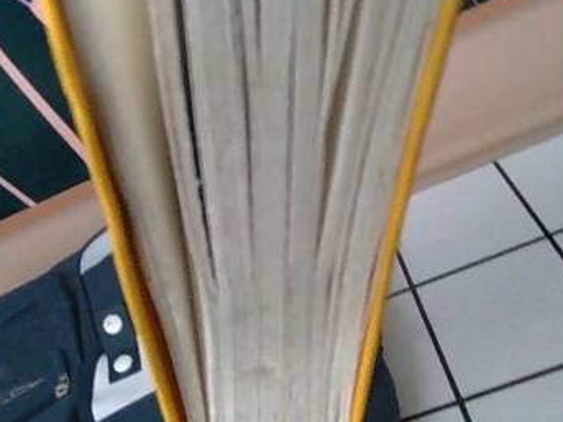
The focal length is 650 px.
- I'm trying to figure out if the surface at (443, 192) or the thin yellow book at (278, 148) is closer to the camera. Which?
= thin yellow book at (278, 148)
